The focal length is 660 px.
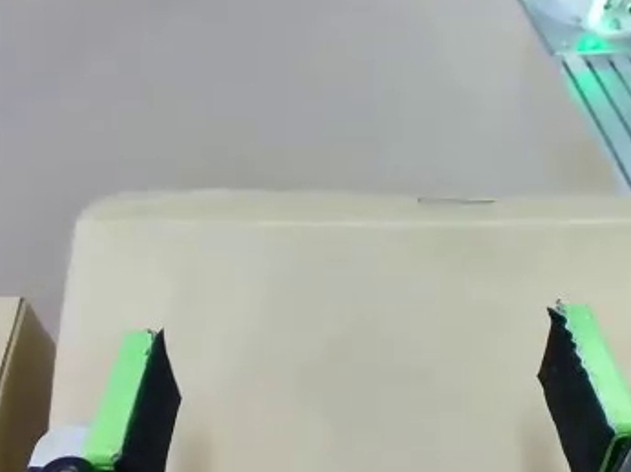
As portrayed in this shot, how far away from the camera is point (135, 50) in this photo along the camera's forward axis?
50.6 centimetres

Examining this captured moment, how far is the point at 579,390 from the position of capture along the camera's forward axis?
0.12 metres

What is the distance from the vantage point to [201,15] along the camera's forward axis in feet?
1.75

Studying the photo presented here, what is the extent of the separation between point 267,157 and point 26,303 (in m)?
0.21

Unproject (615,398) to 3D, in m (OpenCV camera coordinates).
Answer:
(0.052, 0.029, 0.105)

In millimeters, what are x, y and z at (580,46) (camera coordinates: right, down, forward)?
(309, -215, 702)

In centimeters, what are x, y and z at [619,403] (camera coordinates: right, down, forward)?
(5.1, 3.0, 10.3)

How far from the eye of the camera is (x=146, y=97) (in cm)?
46.4

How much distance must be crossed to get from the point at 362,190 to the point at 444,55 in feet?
0.51

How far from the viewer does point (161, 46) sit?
1.664 feet

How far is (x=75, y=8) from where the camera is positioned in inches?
21.90

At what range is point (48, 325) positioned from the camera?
34.1cm

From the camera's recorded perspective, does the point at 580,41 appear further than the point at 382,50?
Yes

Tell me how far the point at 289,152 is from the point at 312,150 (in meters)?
0.01

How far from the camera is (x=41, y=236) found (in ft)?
1.25

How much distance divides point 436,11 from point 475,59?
0.07 meters

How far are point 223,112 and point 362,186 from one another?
0.393 ft

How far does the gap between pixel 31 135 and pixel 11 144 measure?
0.02 meters

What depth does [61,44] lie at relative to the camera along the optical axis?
51.8 centimetres

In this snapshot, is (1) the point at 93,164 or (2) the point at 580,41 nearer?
(1) the point at 93,164
